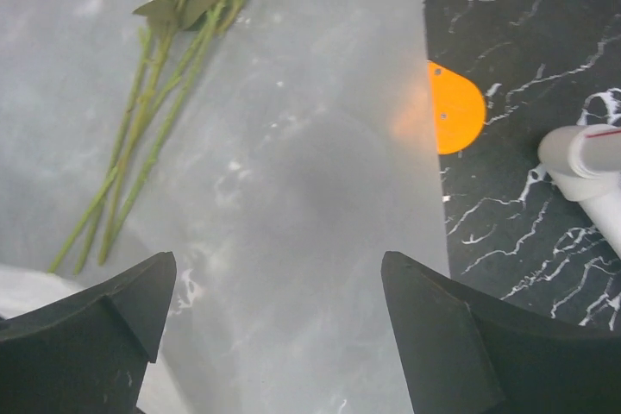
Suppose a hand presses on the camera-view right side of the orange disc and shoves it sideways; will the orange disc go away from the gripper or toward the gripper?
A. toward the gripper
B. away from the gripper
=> A. toward the gripper
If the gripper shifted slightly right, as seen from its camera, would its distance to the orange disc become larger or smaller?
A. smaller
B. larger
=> A. smaller
